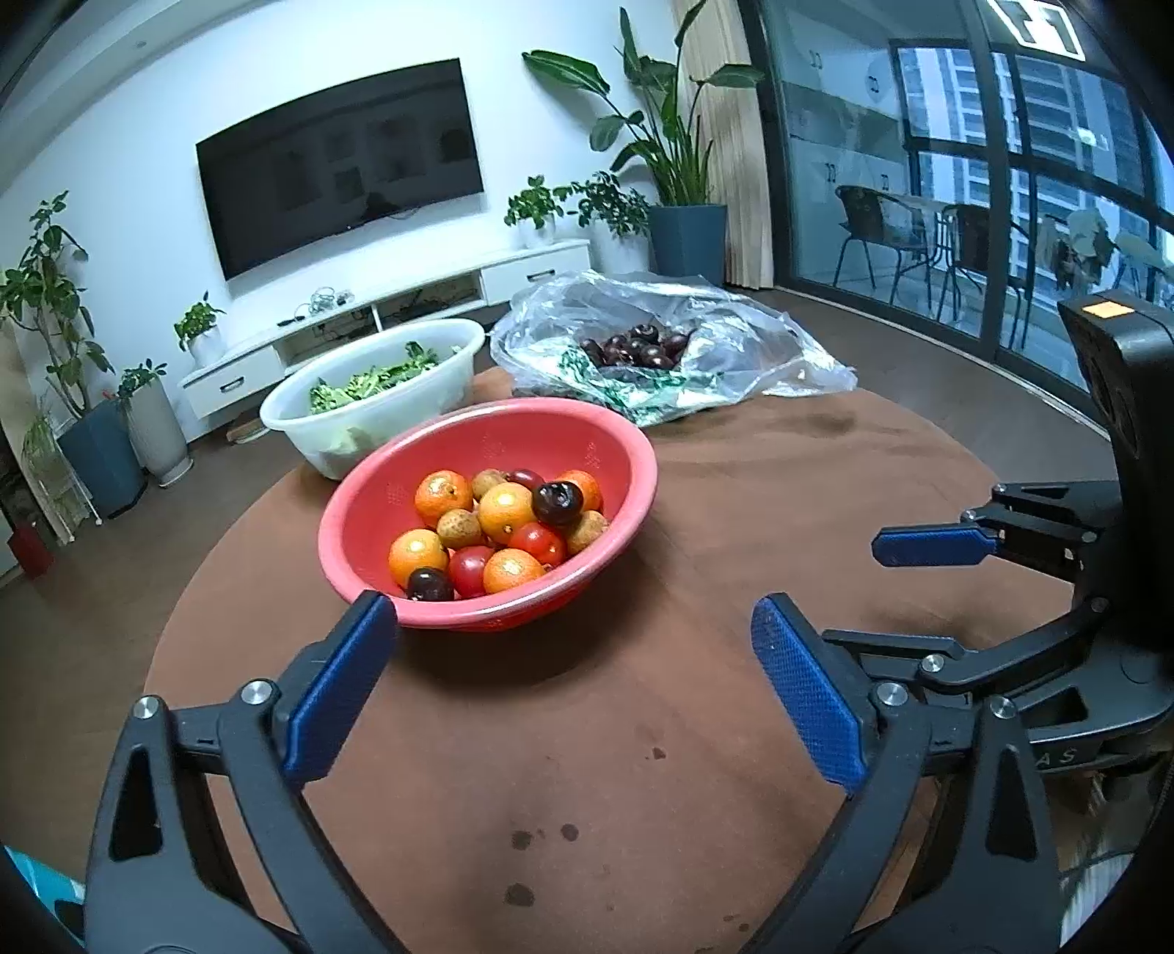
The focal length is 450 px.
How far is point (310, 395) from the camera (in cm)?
42.3
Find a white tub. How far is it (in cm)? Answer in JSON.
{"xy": [336, 439], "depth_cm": 32.2}
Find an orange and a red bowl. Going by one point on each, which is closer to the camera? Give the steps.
Orange: pixel (442, 492), depth ~ 27.9 cm
Red bowl: pixel (548, 435), depth ~ 30.6 cm
Depths: 27.9 < 30.6
Closer: orange
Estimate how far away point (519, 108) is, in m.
1.85
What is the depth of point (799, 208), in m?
2.28
